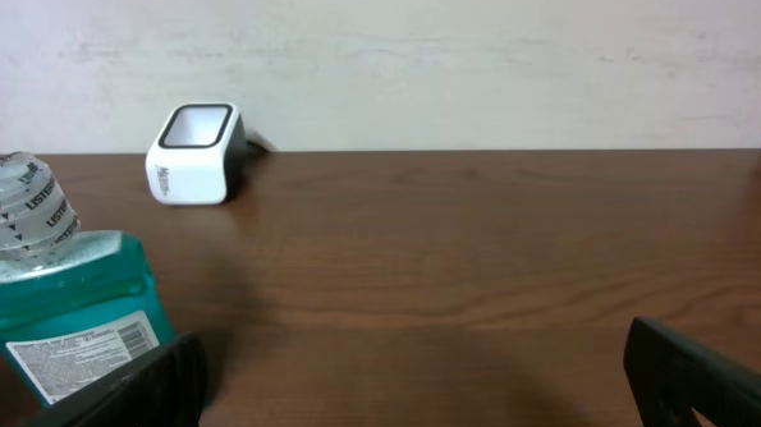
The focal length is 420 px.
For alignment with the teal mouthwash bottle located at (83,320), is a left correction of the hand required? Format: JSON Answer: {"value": true}
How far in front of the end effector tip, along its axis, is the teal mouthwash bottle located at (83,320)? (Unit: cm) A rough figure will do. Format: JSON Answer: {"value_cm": 8}
